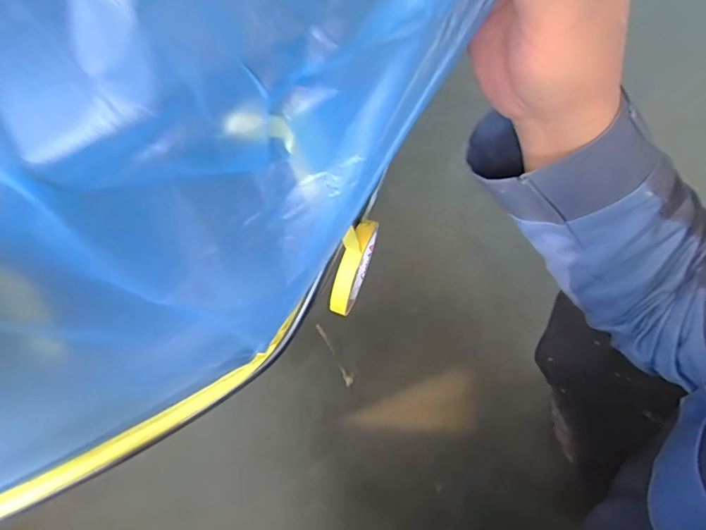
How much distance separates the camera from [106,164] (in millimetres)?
160

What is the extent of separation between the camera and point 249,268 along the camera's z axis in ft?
0.83

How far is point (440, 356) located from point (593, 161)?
1.895 ft

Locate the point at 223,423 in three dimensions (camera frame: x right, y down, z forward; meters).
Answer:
(-0.208, 0.255, 0.763)

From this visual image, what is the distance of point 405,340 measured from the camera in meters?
0.81

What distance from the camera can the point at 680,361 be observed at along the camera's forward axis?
0.32 m

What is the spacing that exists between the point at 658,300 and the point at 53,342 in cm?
36.9

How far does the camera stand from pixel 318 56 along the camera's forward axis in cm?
18.2

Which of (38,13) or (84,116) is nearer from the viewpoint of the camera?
(38,13)

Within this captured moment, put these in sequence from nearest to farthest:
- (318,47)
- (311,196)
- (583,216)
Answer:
(318,47)
(311,196)
(583,216)

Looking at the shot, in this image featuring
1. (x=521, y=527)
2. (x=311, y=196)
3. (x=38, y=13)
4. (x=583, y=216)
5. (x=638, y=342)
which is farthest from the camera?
(x=521, y=527)

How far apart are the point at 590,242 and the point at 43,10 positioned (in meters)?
0.30

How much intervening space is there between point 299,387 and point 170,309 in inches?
22.62

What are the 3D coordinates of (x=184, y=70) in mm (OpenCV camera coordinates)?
(-53, -61, 149)

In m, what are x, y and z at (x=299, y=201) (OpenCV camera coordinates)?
(-0.028, -0.032, 0.243)

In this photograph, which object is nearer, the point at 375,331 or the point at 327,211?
the point at 327,211

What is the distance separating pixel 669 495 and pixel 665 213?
0.18m

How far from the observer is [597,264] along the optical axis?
0.31 meters

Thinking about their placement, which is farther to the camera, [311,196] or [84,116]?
[311,196]

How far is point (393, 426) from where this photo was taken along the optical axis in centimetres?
77.5

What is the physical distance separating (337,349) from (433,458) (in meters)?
0.23

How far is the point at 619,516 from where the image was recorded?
0.34 m

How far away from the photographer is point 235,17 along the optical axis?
0.500 ft
